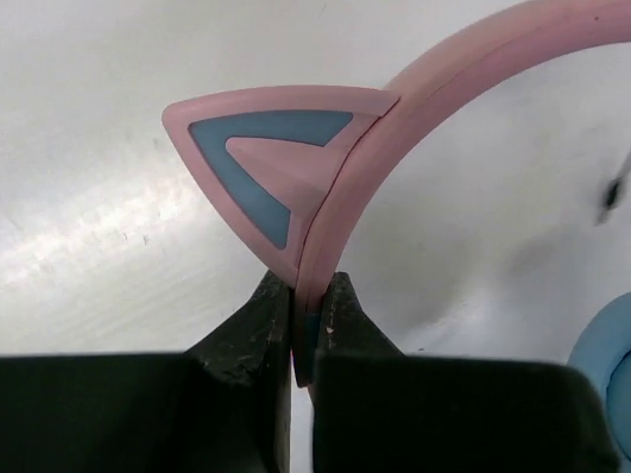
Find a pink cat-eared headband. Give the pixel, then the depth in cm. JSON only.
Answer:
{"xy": [522, 27], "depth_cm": 9.5}

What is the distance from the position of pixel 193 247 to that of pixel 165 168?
0.149 ft

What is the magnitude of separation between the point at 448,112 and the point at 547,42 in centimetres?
2.4

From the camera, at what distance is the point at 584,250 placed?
0.994 ft

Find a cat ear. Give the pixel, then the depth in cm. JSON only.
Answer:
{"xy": [266, 158], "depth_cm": 10.8}

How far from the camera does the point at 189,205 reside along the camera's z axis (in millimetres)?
258

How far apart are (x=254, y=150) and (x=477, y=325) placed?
0.235 metres

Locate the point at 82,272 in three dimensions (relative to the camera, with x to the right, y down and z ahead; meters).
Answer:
(-0.124, 0.019, 0.253)

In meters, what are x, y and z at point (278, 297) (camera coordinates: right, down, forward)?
(-0.009, 0.015, 0.115)

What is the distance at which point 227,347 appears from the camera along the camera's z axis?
0.279 ft

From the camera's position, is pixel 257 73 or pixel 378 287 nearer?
pixel 257 73

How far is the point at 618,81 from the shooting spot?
0.293 metres

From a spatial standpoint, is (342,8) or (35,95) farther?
(342,8)

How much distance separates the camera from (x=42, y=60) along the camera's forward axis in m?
0.237

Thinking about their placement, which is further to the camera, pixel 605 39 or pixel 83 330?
pixel 83 330

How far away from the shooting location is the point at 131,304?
0.849 ft

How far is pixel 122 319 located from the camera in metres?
0.259

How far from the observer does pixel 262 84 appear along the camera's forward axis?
0.256 meters

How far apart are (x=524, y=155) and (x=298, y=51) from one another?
15.3cm
